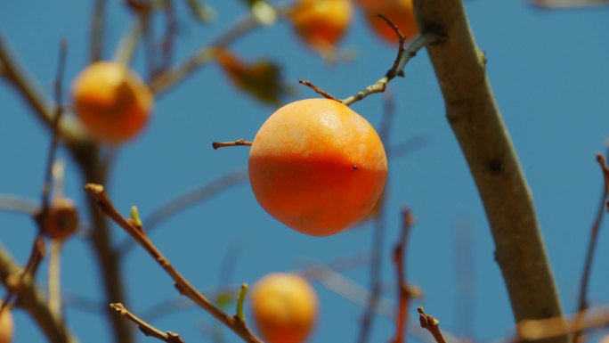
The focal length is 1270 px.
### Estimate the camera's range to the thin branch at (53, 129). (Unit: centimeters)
71.0 cm

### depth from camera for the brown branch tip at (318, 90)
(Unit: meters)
0.630 m

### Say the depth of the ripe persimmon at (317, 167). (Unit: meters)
0.618 m

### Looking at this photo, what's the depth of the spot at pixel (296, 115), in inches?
24.9 in

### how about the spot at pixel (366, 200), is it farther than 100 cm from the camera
no

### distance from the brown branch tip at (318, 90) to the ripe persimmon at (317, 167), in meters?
0.040 m

